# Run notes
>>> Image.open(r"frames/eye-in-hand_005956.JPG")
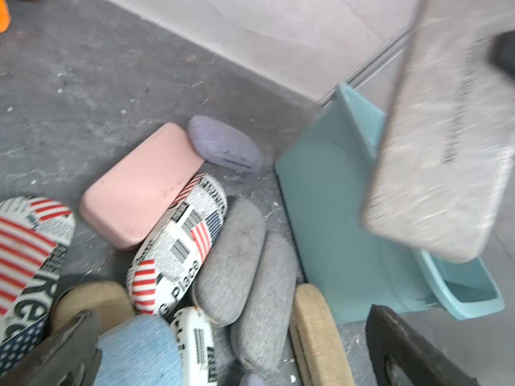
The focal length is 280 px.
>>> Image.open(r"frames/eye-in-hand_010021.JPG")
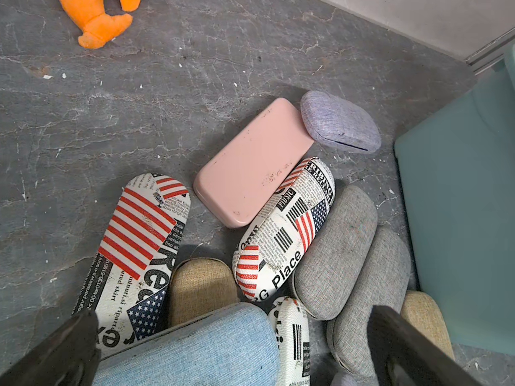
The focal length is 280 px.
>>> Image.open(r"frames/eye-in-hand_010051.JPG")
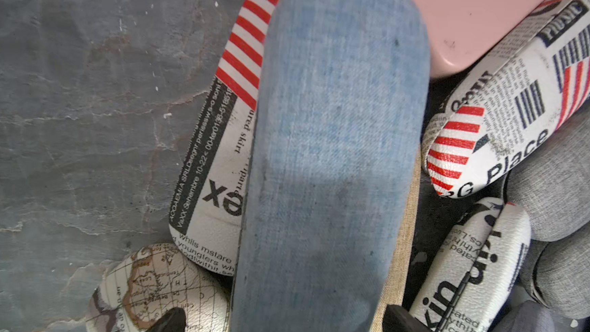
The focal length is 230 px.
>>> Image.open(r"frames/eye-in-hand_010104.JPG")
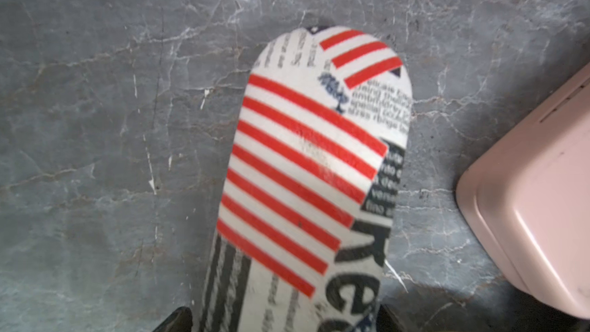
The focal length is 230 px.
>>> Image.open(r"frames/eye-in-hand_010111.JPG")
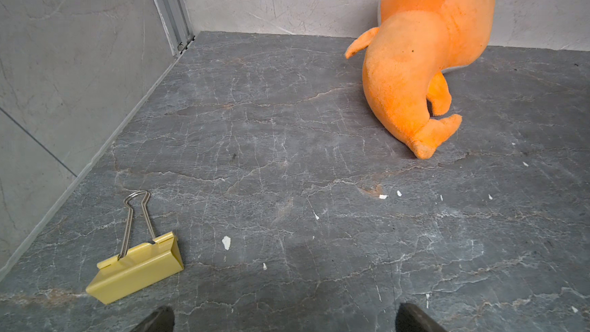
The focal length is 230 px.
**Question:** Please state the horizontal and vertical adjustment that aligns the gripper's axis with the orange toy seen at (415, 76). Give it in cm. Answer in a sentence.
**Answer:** The move is 11.7 cm to the right and 8.4 cm up.

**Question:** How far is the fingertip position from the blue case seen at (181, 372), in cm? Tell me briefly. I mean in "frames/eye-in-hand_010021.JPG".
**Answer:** About 10.7 cm.

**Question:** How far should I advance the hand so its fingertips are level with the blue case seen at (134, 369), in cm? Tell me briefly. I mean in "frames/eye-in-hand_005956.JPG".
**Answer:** Approx. 4.1 cm.

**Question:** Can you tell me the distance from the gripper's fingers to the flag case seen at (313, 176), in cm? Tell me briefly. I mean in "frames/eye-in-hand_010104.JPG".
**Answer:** My estimate: 6.4 cm.

